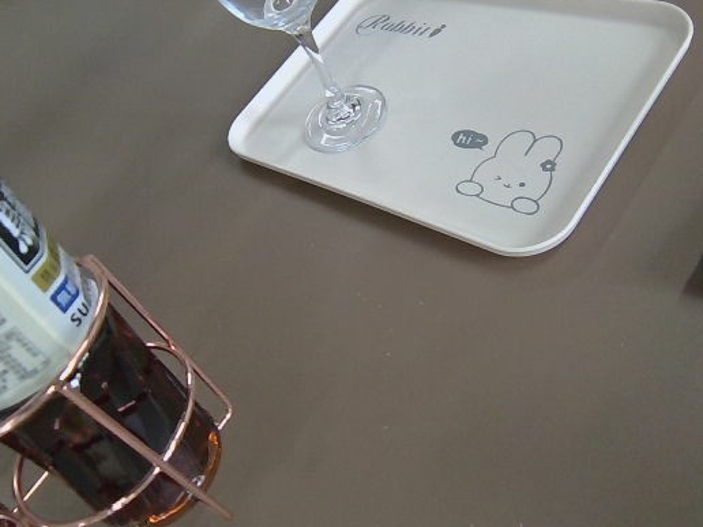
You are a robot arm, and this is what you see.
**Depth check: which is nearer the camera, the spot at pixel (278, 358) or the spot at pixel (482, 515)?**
The spot at pixel (482, 515)

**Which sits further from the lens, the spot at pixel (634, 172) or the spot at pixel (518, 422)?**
The spot at pixel (634, 172)

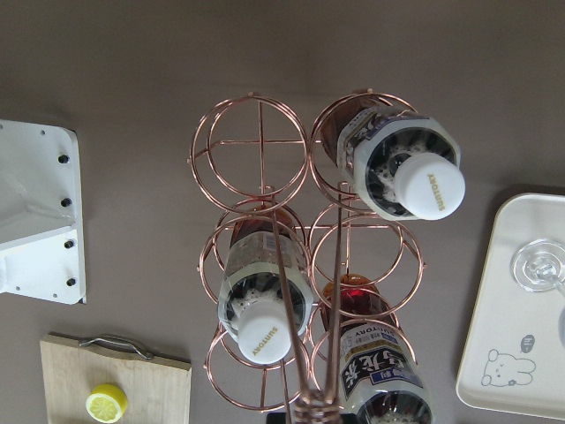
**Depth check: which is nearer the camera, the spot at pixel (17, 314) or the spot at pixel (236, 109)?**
The spot at pixel (236, 109)

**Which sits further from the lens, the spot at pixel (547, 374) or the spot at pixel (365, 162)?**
The spot at pixel (547, 374)

